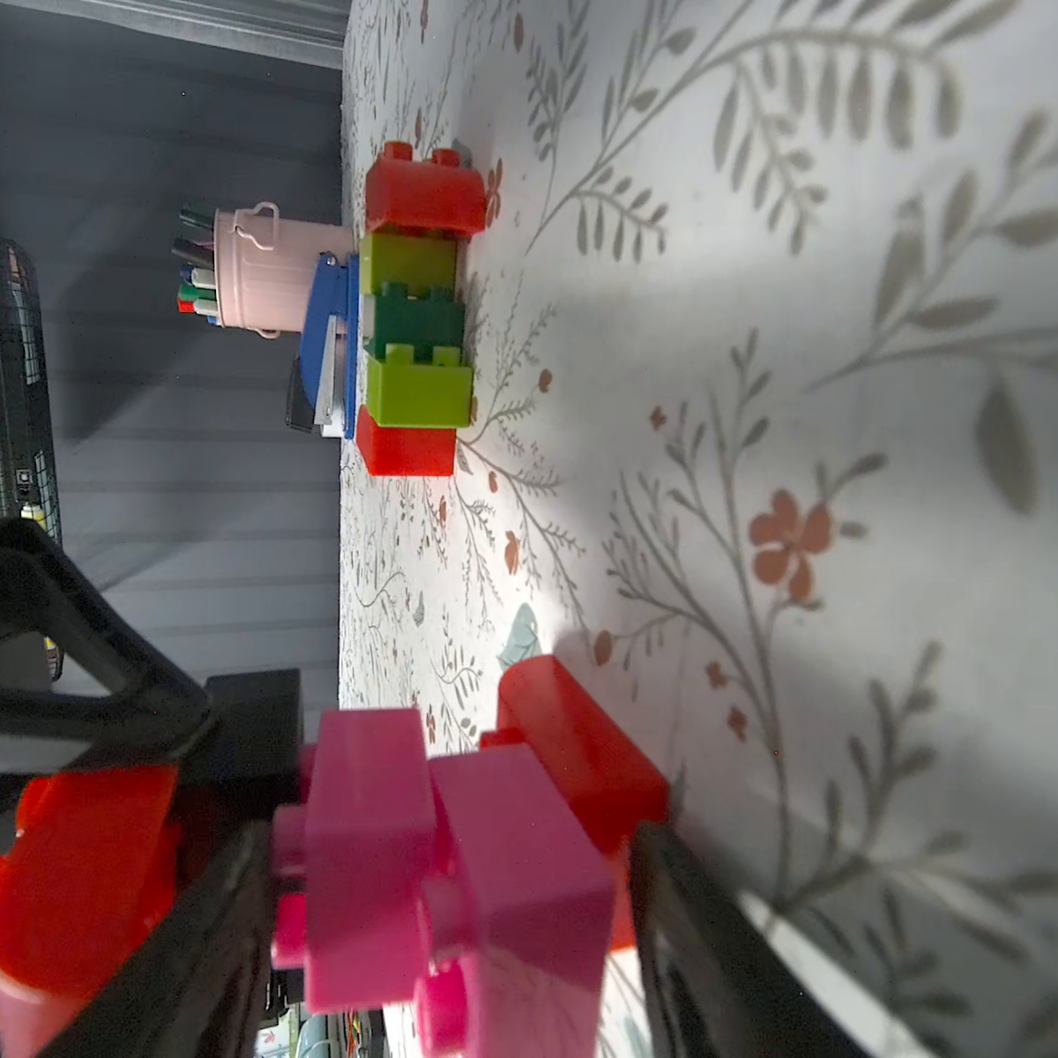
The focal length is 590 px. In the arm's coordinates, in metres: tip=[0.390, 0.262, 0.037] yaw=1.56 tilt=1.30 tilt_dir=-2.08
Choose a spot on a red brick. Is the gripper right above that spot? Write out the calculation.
Red brick: at (582, 760)
Going straight down, the gripper lands at: (468, 858)
Gap right in the picture ≈ -0.003 m
Gap up in the picture ≈ 0.011 m
Picture right, in the arm's axes = (cos(yaw), sin(yaw)) = (cos(1.56), sin(1.56)) = (0.011, 1.000)
Picture up, in the arm's axes = (-sin(yaw), cos(yaw)) = (-1.000, 0.011)
Move = gap right × picture right + gap up × picture up = -0.003 × (0.011, 1.000) + 0.011 × (-1.000, 0.011) = (-0.011, -0.003) m
Goal = tip + move = (0.390, 0.262) + (-0.011, -0.003) = (0.379, 0.259) m
Distance to move = √((-0.011)² + (-0.003)²) = 0.011 m
Lined up (within 0.02 m)? 0.011 < 0.02, so yes
